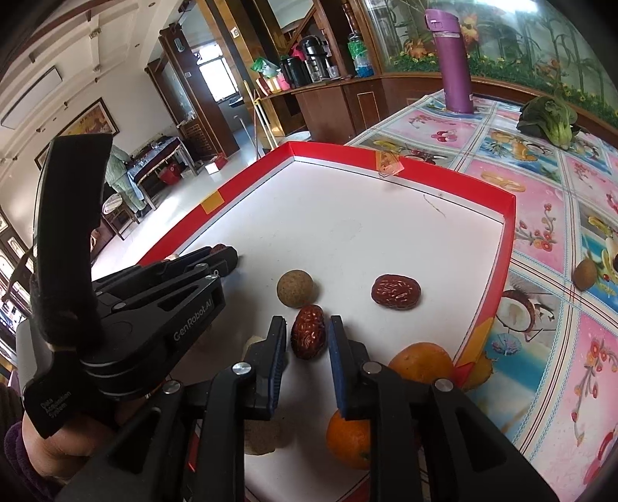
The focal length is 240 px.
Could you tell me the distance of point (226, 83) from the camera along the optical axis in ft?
12.645

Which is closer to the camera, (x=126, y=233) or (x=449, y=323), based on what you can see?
(x=449, y=323)

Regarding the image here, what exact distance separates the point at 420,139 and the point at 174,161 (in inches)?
167.43

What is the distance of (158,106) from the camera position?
3.255 metres

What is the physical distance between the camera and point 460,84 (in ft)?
0.930

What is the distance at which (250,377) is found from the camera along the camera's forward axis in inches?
2.86

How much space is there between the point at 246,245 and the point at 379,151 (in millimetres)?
150

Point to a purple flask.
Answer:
[456,66]

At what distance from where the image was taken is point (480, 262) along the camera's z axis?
0.430ft

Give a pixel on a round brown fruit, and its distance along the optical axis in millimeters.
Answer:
[296, 288], 138 millimeters

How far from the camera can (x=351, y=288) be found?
0.149 m

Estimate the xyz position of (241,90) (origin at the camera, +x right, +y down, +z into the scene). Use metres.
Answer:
(-0.593, -1.570, 1.715)

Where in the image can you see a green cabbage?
(552, 118)

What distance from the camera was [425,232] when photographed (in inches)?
6.34

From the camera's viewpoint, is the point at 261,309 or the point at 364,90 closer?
the point at 261,309

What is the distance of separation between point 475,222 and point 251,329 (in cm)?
18.6

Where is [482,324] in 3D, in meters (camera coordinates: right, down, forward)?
(0.085, 0.031, 0.089)

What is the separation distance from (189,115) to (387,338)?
4.381 metres

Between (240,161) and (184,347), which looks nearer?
(184,347)

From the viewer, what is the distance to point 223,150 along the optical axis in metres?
3.229
